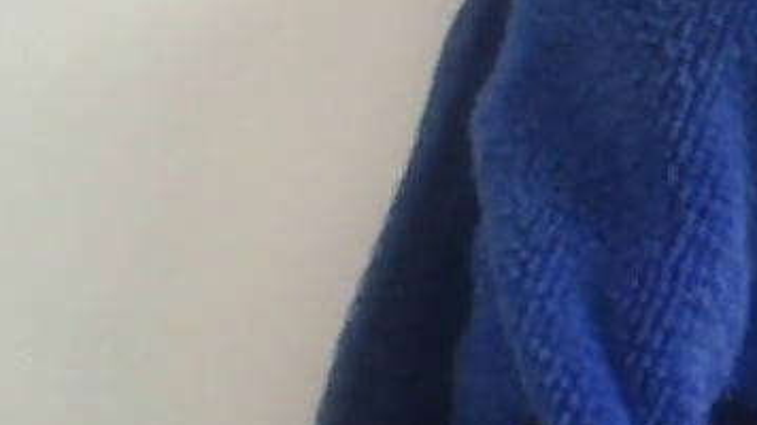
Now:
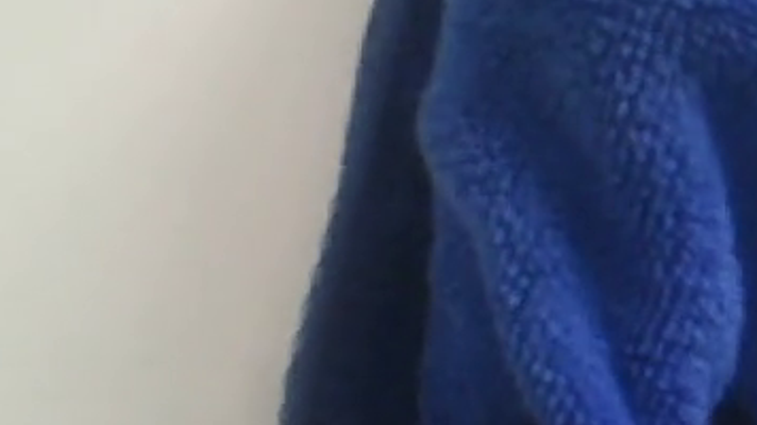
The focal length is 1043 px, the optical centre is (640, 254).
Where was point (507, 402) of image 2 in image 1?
moved
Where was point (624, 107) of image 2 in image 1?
moved
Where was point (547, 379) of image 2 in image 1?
moved
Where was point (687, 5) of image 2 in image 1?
moved
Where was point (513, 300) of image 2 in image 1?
moved
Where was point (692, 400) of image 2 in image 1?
moved
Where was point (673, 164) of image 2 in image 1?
moved
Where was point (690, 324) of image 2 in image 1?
moved
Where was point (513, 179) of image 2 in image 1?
moved
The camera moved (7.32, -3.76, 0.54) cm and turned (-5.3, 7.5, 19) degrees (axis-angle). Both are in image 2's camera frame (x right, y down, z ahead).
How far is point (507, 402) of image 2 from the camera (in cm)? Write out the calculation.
In image 1: it moved, so can't triangulate
Depth by eye ≈ 11.5 cm
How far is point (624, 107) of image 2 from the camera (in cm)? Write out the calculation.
In image 1: it moved, so can't triangulate
Depth by eye ≈ 10.9 cm
